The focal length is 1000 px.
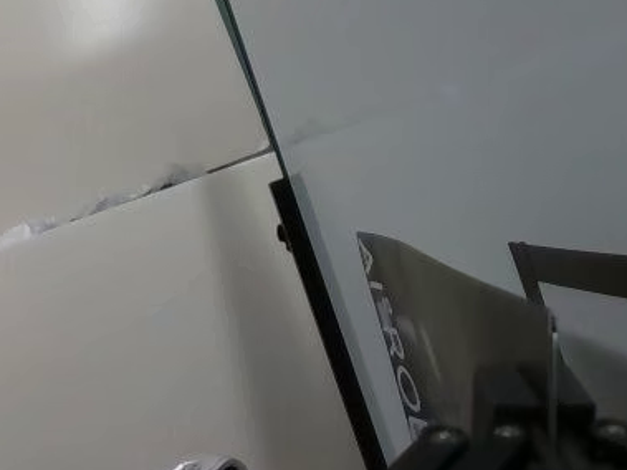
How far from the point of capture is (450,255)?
1.683ft

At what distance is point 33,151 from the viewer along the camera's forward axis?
3.662ft

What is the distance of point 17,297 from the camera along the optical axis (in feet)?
3.402

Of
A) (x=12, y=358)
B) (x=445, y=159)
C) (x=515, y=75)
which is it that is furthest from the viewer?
(x=12, y=358)

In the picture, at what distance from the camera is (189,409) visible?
1045mm

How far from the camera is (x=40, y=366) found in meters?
1.035

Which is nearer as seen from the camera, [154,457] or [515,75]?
[515,75]

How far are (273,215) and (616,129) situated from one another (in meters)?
0.763

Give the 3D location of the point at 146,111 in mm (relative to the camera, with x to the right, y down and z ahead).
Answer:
(-190, -141, 1132)

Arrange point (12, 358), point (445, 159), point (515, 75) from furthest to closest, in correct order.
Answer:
1. point (12, 358)
2. point (445, 159)
3. point (515, 75)

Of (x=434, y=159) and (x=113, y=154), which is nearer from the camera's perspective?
(x=434, y=159)

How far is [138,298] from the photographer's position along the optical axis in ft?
3.433

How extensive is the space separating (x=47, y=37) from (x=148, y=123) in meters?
0.152

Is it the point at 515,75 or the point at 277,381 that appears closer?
the point at 515,75

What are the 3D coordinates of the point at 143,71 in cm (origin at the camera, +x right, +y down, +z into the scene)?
(-19.5, -18.7, 113.8)

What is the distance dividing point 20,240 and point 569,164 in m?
0.799

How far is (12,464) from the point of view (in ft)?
3.371

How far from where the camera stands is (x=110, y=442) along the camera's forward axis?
3.404ft

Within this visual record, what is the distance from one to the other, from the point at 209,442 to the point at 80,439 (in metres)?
0.134

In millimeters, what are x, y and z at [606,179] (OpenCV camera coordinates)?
(95, -18, 330)

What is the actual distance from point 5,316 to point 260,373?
0.272 meters

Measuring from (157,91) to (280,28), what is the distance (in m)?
0.453

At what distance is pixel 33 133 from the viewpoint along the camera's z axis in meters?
1.118
